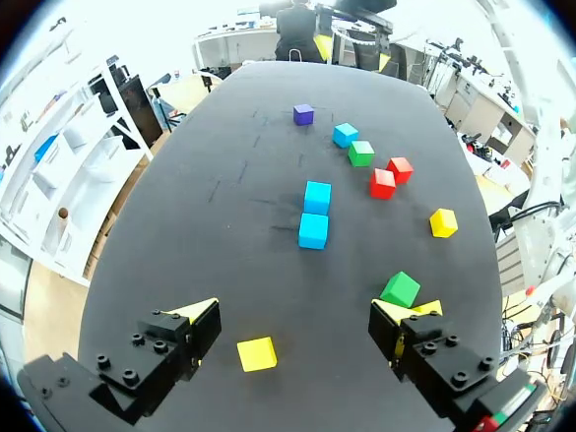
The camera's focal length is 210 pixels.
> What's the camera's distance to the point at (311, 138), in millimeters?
approximately 353 millimeters
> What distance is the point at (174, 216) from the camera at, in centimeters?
approximately 27.5 centimeters
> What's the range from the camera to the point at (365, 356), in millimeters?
approximately 175 millimeters
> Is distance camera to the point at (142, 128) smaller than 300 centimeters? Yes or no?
yes
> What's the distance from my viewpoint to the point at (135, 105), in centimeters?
approximately 121.4 centimeters
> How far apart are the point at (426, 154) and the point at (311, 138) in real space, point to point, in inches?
approximately 9.4 inches
